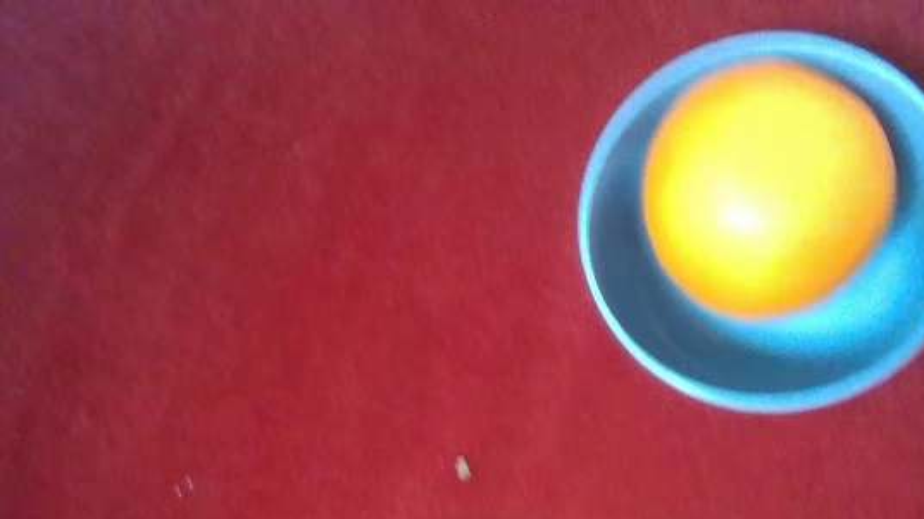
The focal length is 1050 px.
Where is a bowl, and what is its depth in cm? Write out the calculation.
Location: (759, 369)
Opposite edges: (637, 360), (914, 83)
Size in the image = sqrt((914 - 637)^2 + (360 - 83)^2) = 392 px
Physical size ≈ 12.6 cm
Depth = focal length * physical size / size in the image = 1050 * 12.6 / 392 = 33.8 cm
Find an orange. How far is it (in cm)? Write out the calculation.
Location: (769, 187)
Opposite edges: (673, 278), (856, 96)
Size in the image = sqrt((856 - 673)^2 + (278 - 96)^2) = 258 px
Physical size ≈ 8.1 cm
Depth = focal length * physical size / size in the image = 1050 * 8.1 / 258 = 33.0 cm
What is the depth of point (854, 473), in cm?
36.0
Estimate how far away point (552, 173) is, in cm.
37.4
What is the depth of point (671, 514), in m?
0.367
